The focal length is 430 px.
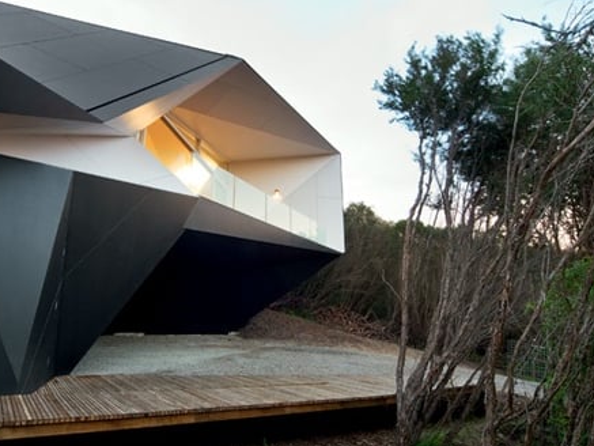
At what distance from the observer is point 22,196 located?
4133mm

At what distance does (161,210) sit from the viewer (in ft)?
20.3

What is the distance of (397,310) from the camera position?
14436 millimetres

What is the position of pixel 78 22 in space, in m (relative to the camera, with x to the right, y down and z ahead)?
(-3.70, -3.38, 6.94)

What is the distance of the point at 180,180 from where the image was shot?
6625 mm

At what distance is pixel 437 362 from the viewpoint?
11.5 feet

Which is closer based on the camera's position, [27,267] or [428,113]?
[27,267]

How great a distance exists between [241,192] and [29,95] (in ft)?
16.1

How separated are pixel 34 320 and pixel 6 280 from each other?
457 mm

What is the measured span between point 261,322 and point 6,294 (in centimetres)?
926

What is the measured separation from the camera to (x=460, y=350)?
3.40 m

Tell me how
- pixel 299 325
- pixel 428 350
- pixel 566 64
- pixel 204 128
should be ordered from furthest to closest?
1. pixel 299 325
2. pixel 204 128
3. pixel 428 350
4. pixel 566 64

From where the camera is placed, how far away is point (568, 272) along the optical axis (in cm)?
375

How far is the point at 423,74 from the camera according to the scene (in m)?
5.37

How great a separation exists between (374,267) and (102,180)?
461 inches

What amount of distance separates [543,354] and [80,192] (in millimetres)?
5365

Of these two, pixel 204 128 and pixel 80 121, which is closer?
pixel 80 121

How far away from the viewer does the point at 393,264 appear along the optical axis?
15407 mm

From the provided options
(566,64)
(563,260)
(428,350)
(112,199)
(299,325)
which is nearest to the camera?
(563,260)

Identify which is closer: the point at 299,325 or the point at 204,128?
the point at 204,128

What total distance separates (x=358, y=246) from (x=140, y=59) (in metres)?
10.8

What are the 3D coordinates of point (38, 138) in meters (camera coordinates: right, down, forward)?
(-2.85, -0.94, 4.49)

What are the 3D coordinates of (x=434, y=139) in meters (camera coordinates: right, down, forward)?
(1.22, -0.76, 3.98)
